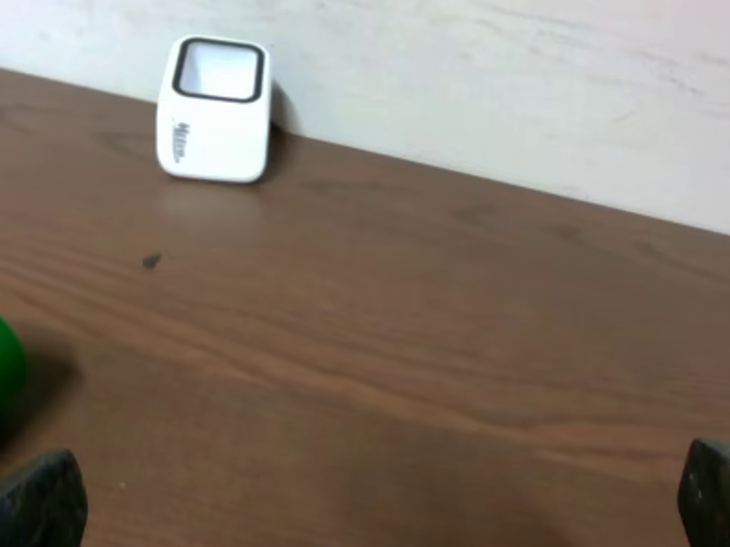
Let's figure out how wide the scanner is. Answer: approx. 8.9cm
